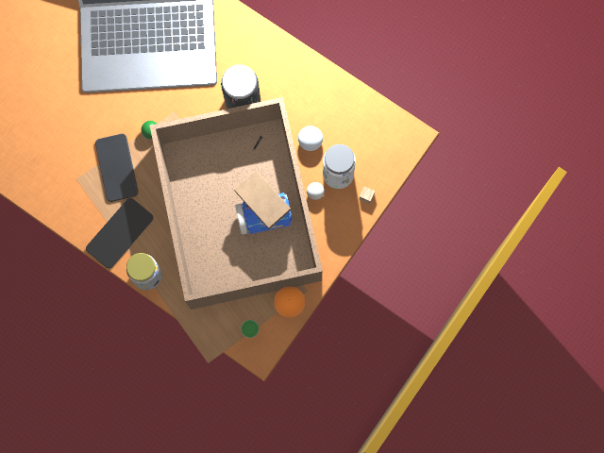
Input: Looking at this photo, what's the depth of the phone at column 116, row 167?
Output: Depth: 2.75 meters.
Input: Looking at this photo, what's the depth of pixel column 540, row 233?
Output: Depth: 3.57 meters.
Input: Looking at this photo, what's the depth of the box at column 262, row 199?
Output: Depth: 2.63 meters.
Input: Looking at this photo, what's the depth of pixel column 405, row 379?
Output: Depth: 3.48 meters.
Input: Looking at this photo, what's the depth of the ball at column 315, row 191?
Output: Depth: 2.70 meters.
Input: Looking at this photo, what's the depth of pixel column 363, row 354?
Output: Depth: 3.50 meters.
Input: farther from camera: pixel column 240, row 125 than pixel column 514, row 163?
Output: No
